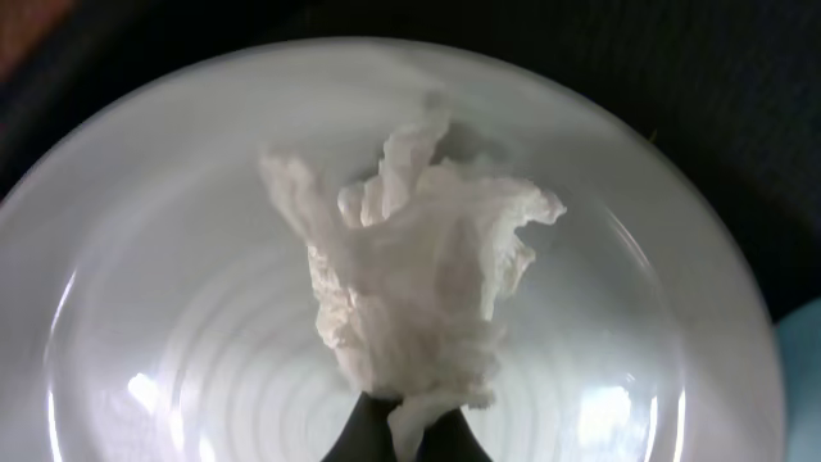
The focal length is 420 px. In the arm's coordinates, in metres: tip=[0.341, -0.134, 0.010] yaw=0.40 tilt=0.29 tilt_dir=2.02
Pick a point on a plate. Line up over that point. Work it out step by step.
Plate: pixel (169, 366)
Where the gripper would land: (408, 348)
Offset right in the image ≈ -0.063 m
Offset up in the image ≈ -0.005 m
Image right, in the arm's axes = (cos(yaw), sin(yaw)) = (cos(0.40), sin(0.40)) = (0.921, 0.389)
Image up, in the arm's axes = (-sin(yaw), cos(yaw)) = (-0.389, 0.921)
Move = offset right × image right + offset up × image up = -0.063 × (0.921, 0.389) + (-0.005) × (-0.389, 0.921) = (-0.056, -0.029) m
New position = tip + move = (0.341, -0.134) + (-0.056, -0.029) = (0.285, -0.163) m
Distance to move = √((-0.056)² + (-0.029)²) = 0.063 m
Already lined up (within 0.02 m)? 0.063 ≥ 0.02, so no
